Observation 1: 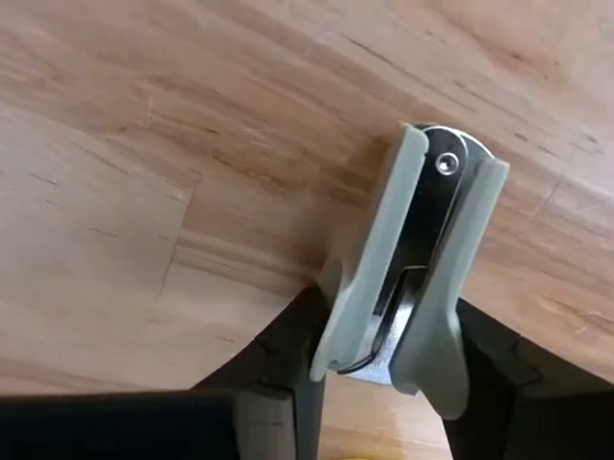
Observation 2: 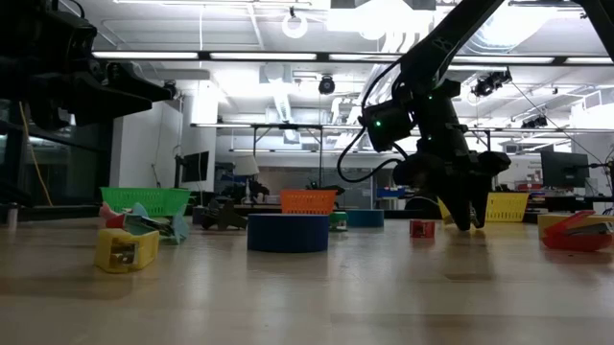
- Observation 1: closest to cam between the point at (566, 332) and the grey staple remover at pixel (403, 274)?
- Looks like the grey staple remover at pixel (403, 274).
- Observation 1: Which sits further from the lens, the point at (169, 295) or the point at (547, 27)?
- The more distant is the point at (169, 295).
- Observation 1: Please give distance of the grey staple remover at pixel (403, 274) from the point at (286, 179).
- The distance is about 3.3 centimeters.
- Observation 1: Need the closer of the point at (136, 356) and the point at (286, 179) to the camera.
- The point at (286, 179) is closest.
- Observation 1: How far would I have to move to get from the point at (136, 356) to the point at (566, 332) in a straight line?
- They're about 13.4 centimeters apart.
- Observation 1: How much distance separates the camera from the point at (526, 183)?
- Roughly 9.5 centimeters from the viewpoint.
